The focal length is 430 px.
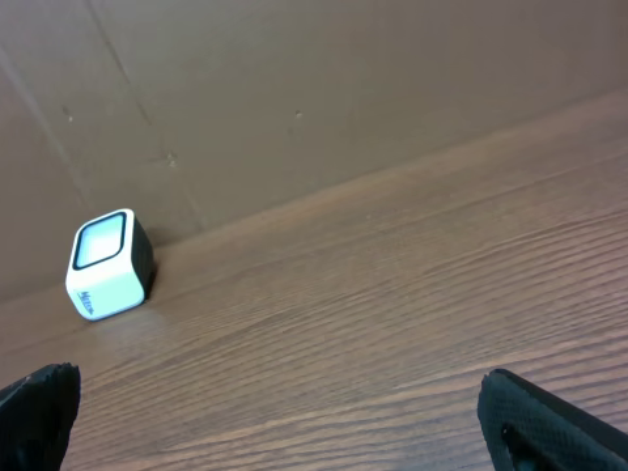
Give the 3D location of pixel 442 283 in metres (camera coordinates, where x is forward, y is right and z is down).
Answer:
(0.381, 0.112, 0.042)

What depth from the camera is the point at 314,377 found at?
33.2 centimetres

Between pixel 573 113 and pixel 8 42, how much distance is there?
742 mm

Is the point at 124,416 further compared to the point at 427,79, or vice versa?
the point at 427,79

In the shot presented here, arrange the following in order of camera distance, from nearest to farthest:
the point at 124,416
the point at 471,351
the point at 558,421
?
1. the point at 558,421
2. the point at 471,351
3. the point at 124,416

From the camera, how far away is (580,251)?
1.189ft

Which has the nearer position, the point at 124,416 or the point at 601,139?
the point at 124,416

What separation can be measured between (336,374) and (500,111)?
1.505ft

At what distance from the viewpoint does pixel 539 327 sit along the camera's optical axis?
31.1 cm

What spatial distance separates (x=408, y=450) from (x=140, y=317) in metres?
0.350

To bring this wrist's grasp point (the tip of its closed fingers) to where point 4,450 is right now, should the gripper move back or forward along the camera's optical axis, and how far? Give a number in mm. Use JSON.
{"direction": "back", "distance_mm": 26}

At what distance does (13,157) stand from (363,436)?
60.2 cm

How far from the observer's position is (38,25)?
1.642ft

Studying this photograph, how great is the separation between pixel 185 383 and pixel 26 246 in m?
0.454

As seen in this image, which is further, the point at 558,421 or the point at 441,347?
the point at 441,347

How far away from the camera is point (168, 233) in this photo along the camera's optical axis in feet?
2.129

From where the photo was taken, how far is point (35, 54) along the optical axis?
1.690 feet

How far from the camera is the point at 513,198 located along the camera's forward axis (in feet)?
1.509

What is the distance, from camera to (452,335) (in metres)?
0.328

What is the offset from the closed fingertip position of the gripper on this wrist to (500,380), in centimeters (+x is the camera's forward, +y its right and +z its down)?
(-0.4, 4.7, -0.4)

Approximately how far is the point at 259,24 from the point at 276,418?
0.455 m

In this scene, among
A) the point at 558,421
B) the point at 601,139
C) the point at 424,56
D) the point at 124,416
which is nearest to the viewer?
the point at 558,421

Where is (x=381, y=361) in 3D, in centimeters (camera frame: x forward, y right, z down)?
(32.6, 5.0, 9.5)

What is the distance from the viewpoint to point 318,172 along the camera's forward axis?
62.3 centimetres

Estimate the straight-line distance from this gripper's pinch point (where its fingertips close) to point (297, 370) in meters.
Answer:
0.259

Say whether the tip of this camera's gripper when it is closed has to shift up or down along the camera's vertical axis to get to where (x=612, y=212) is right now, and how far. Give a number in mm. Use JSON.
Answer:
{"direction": "up", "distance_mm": 54}

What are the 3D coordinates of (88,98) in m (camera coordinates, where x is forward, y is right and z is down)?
(0.547, -0.305, -0.185)
